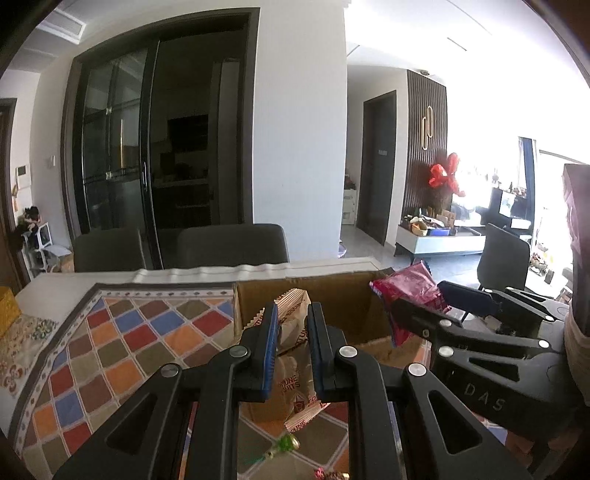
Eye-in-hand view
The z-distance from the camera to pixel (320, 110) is 121.2cm.
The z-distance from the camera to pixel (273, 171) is 131.4cm.
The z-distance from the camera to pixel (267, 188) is 134.5cm.
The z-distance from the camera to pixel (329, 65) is 108.3cm.
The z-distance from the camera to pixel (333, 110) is 122.3cm.
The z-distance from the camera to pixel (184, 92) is 133.5cm.
